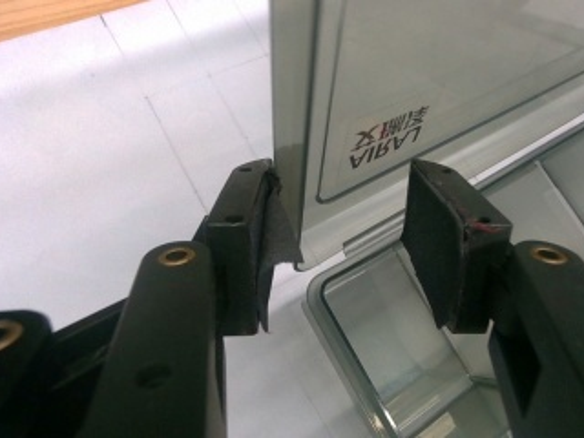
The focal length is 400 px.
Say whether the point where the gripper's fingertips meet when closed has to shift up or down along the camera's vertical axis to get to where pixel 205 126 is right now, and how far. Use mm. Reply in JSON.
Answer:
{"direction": "up", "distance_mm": 37}

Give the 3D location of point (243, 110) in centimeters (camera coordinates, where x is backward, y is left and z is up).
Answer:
(-18.6, 2.2, 5.0)

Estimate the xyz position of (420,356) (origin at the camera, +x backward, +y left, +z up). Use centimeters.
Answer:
(-15.8, -5.3, -5.6)

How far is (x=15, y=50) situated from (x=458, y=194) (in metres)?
0.198

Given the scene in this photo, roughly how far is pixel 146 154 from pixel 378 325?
0.122 metres

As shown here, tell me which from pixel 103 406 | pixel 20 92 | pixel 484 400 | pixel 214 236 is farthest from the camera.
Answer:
pixel 20 92

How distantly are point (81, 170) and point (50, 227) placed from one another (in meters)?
0.026

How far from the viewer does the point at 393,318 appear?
0.162m

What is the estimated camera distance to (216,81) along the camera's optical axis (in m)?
0.189

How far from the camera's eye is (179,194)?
170 millimetres

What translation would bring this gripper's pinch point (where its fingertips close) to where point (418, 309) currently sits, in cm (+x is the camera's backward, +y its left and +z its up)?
(-5.7, -4.1, -4.3)

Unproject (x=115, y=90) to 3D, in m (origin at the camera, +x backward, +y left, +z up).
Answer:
(-0.182, 0.078, 0.057)

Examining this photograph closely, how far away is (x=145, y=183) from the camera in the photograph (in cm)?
17.0

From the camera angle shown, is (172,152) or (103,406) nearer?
(103,406)

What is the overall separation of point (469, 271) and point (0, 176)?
17.7 cm

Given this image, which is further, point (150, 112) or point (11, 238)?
point (150, 112)

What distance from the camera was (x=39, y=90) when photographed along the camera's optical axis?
7.01 inches

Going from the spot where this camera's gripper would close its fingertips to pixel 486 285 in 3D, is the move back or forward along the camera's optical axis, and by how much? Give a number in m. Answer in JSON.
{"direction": "back", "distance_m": 0.027}

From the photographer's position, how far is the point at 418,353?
0.520ft

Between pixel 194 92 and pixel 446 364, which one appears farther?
pixel 194 92

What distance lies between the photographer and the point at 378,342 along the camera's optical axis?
0.520ft

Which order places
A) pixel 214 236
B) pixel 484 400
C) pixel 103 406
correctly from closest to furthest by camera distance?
pixel 103 406
pixel 214 236
pixel 484 400

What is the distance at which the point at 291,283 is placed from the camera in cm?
16.3

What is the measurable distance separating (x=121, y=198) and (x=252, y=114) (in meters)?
0.068

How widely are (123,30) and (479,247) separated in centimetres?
19.0

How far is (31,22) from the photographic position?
19.1 cm

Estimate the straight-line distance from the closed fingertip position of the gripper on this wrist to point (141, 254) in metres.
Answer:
0.092
